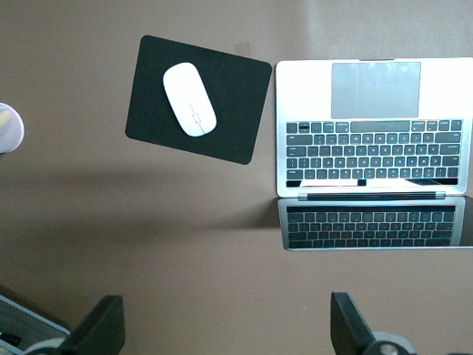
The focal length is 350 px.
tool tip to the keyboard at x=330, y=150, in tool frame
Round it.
Right: 13 centimeters, then up: 6 centimeters, then forward: 39 centimeters.
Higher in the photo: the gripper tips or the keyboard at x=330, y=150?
The keyboard at x=330, y=150.
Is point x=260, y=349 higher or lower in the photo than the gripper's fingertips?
Lower.
